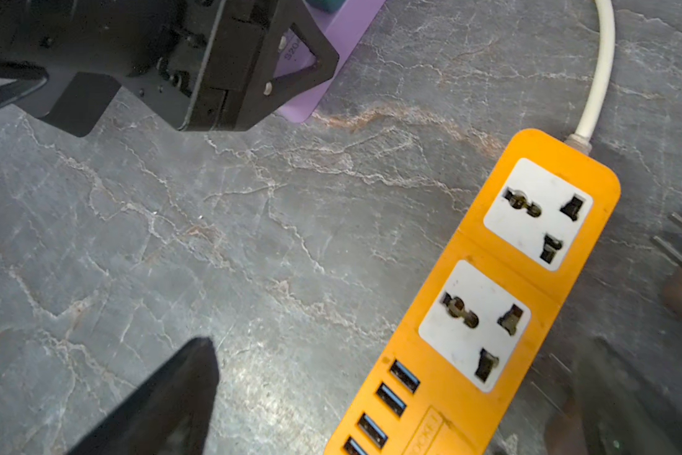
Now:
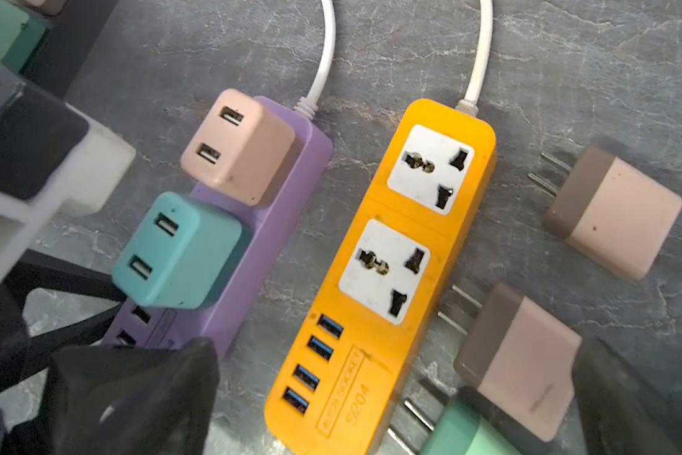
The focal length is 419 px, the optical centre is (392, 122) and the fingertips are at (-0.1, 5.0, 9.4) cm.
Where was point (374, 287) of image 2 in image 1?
[459, 341]
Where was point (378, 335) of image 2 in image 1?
[461, 399]
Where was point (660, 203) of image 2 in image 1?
out of view
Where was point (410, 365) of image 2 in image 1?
[492, 440]
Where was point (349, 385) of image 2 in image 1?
[423, 452]
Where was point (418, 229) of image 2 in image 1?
[518, 282]
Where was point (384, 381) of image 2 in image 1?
out of view
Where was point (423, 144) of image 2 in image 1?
[529, 181]
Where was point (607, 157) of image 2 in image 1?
out of view
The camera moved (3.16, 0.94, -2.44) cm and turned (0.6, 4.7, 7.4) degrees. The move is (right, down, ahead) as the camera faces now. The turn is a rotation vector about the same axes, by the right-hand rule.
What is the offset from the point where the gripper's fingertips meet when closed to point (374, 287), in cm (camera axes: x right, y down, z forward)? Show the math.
Match in image 1: (459, 341)
Lens distortion: small
Without the rotation = (459, 341) rotated by (-0.6, -4.7, -7.4) degrees = (452, 336)
Shift in x = 452 − 374 = 78 px
Pixels from centre = 452 − 392 = 60 px
Depth = (focal length × move right − pixels from centre × move ahead) ÷ shift = (419 × 3.16 − 60 × (-2.44)) ÷ 78 = (1324.04 − (-146.4)) ÷ 78 = 1470.44 ÷ 78 = 18.9 cm
Right of the camera ≈ -0.8 cm
Down from the camera ≈ 6.9 cm
Offset = (right, down, depth) − fingertips = (-0.8, 6.9, 18.9) − (-0.1, 5.0, 9.4) = (-0.7, 1.9, 9.5) cm
Between the fingers? no
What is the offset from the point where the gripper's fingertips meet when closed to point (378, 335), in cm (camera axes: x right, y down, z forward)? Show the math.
Match in image 1: (461, 399)
Lens distortion: small
Without the rotation = (461, 399) rotated by (-0.6, -4.7, -7.4) degrees = (462, 393)
Shift in x = 462 − 378 = 84 px
Pixels from centre = 462 − 392 = 70 px
Depth = (focal length × move right − pixels from centre × move ahead) ÷ shift = (419 × 3.16 − 70 × (-2.44)) ÷ 84 = (1324.04 − (-170.8)) ÷ 84 = 1494.84 ÷ 84 = 17.8 cm
Right of the camera ≈ -0.6 cm
Down from the camera ≈ 8.4 cm
Offset = (right, down, depth) − fingertips = (-0.6, 8.4, 17.8) − (-0.1, 5.0, 9.4) = (-0.5, 3.4, 8.4) cm
Between the fingers? no
